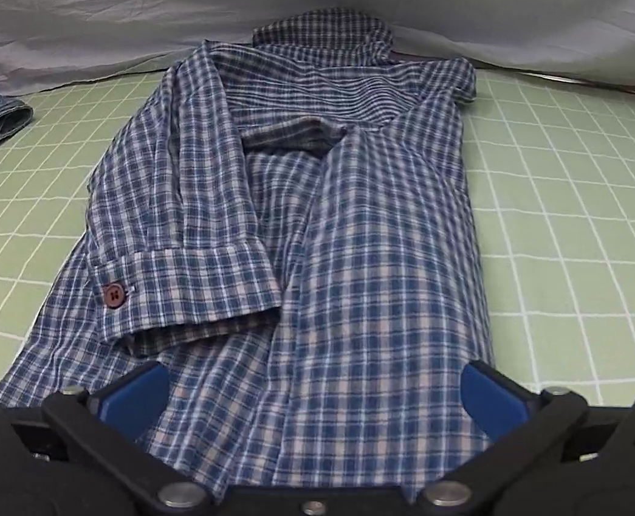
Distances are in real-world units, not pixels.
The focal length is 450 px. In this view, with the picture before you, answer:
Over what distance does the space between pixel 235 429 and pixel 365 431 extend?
0.060m

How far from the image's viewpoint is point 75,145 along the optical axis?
1.345 feet

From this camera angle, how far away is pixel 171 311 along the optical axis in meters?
0.212

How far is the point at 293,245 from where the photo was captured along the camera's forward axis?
0.254 metres

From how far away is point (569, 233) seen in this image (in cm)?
28.9

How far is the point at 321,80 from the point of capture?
414 mm

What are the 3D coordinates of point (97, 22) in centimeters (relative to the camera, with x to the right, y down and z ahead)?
(-28.6, -30.4, 48.1)

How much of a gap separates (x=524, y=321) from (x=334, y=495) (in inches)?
8.61

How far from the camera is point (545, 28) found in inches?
16.28

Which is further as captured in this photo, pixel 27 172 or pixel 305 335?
pixel 27 172

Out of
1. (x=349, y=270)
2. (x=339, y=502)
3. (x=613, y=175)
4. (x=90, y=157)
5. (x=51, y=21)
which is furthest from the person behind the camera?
(x=51, y=21)

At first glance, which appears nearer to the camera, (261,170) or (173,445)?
(173,445)

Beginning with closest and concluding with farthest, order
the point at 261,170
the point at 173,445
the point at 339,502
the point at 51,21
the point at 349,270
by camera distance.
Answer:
the point at 339,502 → the point at 173,445 → the point at 349,270 → the point at 261,170 → the point at 51,21

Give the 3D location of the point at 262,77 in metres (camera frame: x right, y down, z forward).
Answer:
(-0.052, -0.172, 0.407)

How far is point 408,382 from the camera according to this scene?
0.592 feet

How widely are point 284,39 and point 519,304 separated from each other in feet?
1.275

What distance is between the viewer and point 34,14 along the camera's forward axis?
471 mm

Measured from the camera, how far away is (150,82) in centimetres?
50.2

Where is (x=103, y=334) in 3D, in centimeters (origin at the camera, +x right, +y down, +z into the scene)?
(-10.9, 3.9, 21.1)

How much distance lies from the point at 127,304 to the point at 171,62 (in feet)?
1.348

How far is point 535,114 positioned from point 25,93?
0.678 metres

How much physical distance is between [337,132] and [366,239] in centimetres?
10.5

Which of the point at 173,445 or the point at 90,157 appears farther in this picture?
the point at 90,157
